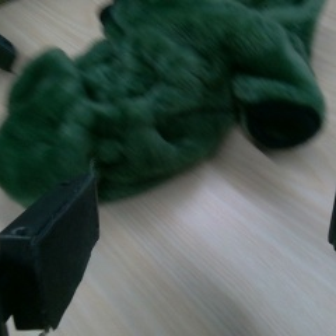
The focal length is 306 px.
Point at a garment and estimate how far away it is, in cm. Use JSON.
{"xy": [166, 98], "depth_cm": 16.5}
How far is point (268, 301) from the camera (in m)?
0.15
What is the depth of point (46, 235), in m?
0.07
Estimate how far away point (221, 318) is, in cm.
14.6
